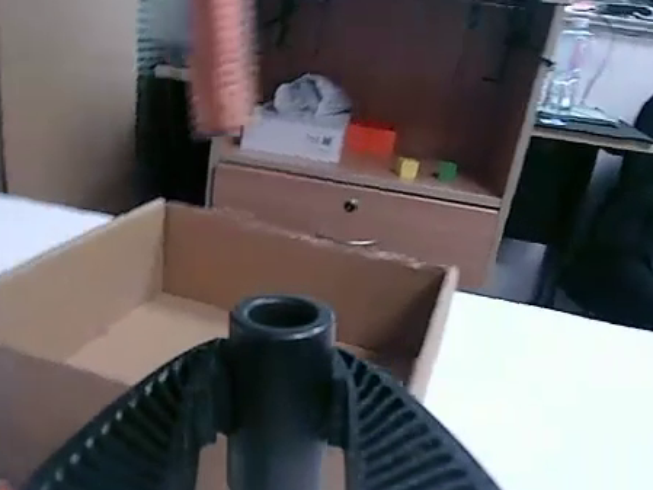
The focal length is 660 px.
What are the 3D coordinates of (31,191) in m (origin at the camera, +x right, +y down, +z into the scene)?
(-0.400, -0.073, 0.872)

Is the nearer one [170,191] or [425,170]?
[425,170]

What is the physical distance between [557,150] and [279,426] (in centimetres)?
136.5

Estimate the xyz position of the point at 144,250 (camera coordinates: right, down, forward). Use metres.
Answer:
(-0.084, 0.003, 0.299)

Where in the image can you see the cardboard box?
[12, 354]

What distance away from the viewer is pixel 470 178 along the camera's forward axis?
40.38 inches

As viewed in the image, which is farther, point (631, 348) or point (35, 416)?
point (631, 348)

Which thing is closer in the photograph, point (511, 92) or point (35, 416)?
point (35, 416)

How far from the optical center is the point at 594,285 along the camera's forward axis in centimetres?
135.8

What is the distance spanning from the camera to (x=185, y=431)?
10.1 centimetres

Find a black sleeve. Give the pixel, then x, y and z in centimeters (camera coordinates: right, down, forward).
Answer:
(282, 354), at (-0.7, 1.9, 11.2)

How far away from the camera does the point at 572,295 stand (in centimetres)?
143.2

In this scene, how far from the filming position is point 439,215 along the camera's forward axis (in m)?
0.927

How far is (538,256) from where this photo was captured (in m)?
1.476

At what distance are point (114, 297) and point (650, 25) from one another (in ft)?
4.737

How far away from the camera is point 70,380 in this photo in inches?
7.09

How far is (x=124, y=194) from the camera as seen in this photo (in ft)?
3.767

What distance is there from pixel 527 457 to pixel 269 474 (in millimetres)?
160

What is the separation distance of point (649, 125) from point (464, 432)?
1.317 m
